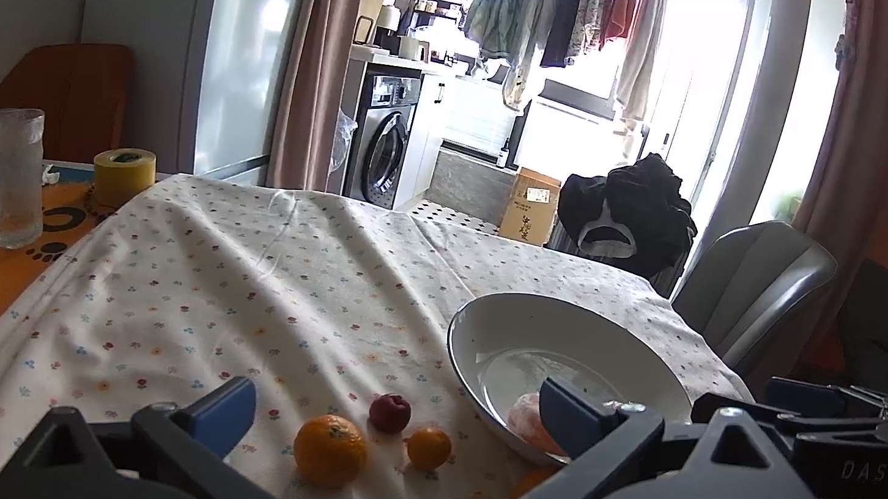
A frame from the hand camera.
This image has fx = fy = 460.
Query: Which is smaller in the real world: the small round orange tangerine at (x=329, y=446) or the red fruit at (x=390, y=413)?
Result: red fruit
Query: Relative position in the image: is the white plate at (x=505, y=340) right or left of the small round orange tangerine?
Result: right
Query: to bring the white plate at (x=505, y=340) to the small round orange tangerine, closer to camera or farther from camera?
Result: closer
Query: Picture-wise, is the white plate at (x=505, y=340) up or down from the small round orange tangerine?
Result: up
